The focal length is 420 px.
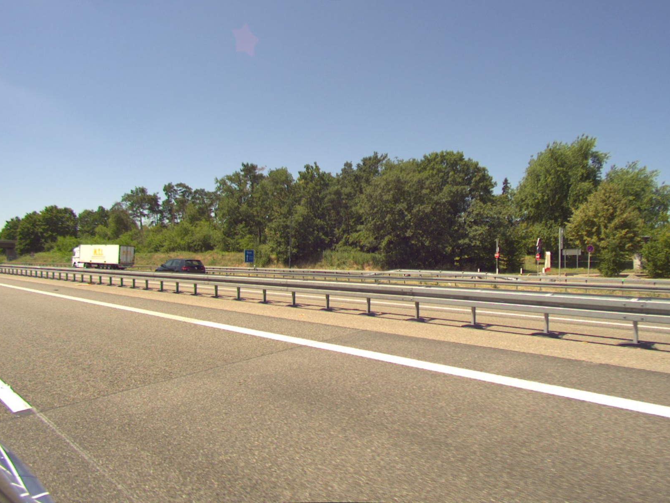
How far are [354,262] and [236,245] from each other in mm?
29558

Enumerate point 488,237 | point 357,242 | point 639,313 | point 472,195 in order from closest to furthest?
point 639,313
point 488,237
point 472,195
point 357,242

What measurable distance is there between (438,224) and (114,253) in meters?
51.5

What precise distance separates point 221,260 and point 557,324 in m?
64.3

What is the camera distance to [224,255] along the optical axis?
229ft

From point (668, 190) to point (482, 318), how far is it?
69.5 meters

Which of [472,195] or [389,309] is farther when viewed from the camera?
[472,195]

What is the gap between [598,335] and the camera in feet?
23.8

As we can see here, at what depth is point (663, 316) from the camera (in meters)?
6.03

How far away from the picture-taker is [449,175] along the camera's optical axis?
50.7 meters

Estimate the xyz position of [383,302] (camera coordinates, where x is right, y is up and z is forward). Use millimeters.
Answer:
(1514, -1561, 13032)

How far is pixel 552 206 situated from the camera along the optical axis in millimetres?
62732

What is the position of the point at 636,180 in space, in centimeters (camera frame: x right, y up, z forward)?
(4530, 1037, 6245)

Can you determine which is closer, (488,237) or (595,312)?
(595,312)

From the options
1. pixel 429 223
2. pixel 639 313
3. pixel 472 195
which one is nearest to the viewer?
pixel 639 313

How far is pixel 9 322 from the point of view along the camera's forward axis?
921cm

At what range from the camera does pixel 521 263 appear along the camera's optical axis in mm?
51152

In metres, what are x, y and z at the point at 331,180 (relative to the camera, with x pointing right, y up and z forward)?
(-0.68, 11.71, 71.13)

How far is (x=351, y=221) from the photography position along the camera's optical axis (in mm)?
73599

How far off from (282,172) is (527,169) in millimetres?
39543

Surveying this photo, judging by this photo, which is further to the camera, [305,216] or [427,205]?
[305,216]

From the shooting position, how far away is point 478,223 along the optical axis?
50.5m

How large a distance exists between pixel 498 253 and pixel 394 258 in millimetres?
12007
